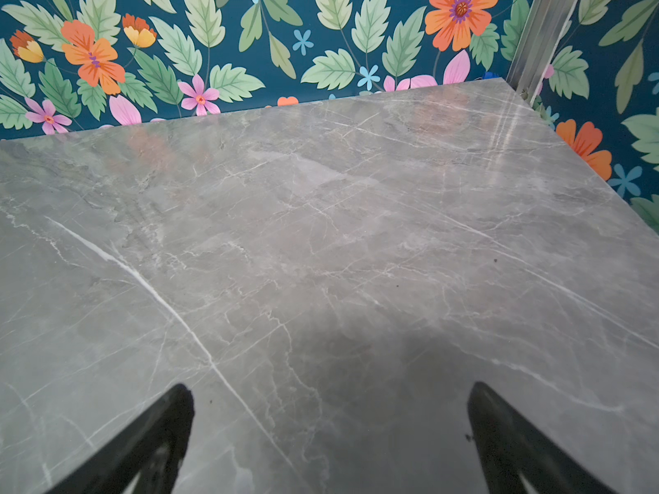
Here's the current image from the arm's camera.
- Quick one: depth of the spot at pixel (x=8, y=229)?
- It's roughly 11.1 inches from the lens.
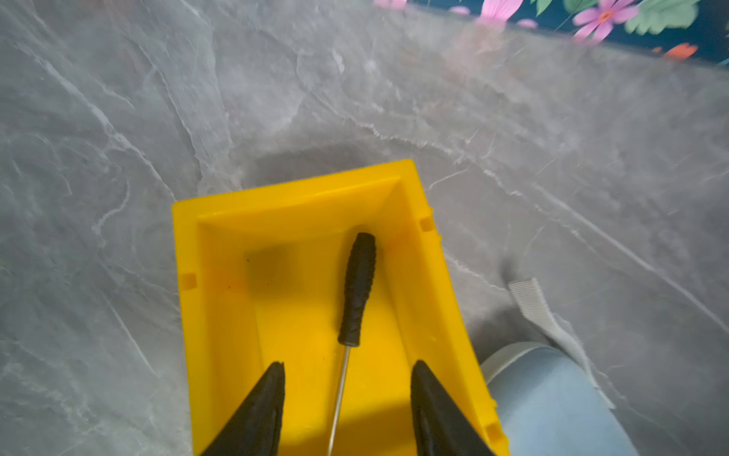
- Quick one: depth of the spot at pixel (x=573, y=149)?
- It's roughly 9.9 inches from the lens.
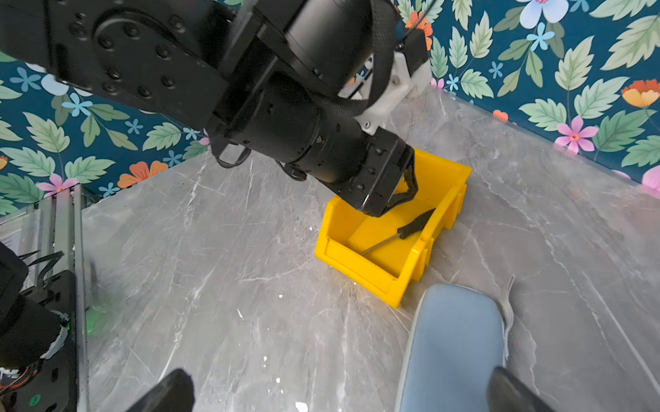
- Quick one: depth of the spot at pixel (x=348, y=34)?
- It's roughly 6.3 inches from the lens.
